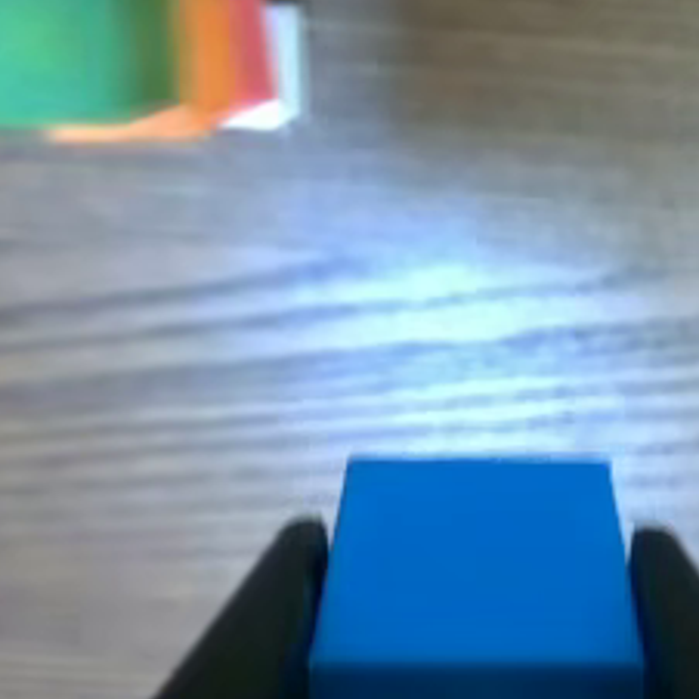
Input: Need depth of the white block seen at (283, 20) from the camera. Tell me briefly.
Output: 227 millimeters or so.
